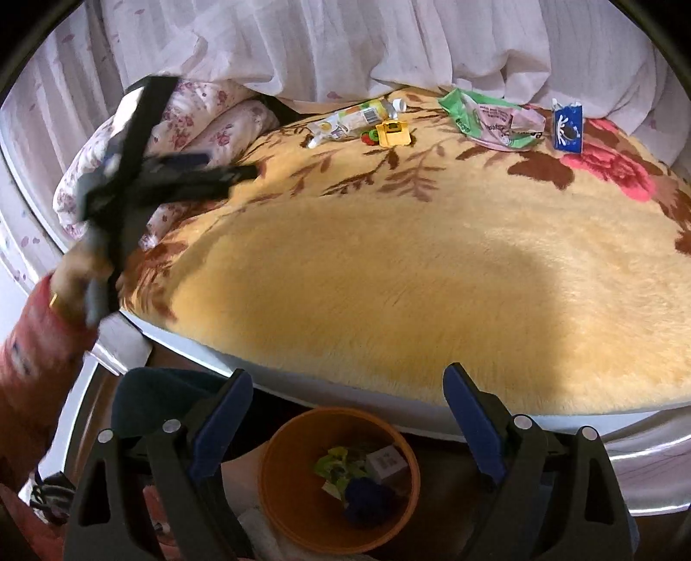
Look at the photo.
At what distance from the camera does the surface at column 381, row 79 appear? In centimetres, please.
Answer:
Its depth is about 49 cm.
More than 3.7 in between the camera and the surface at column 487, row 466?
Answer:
No
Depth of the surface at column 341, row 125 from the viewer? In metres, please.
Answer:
It's roughly 0.37 m from the lens.
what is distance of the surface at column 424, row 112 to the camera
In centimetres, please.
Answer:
Close to 43 cm.
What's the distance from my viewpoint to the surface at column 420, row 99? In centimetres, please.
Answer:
That's 48 cm.
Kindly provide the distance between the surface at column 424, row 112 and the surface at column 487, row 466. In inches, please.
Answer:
Approximately 23 in.
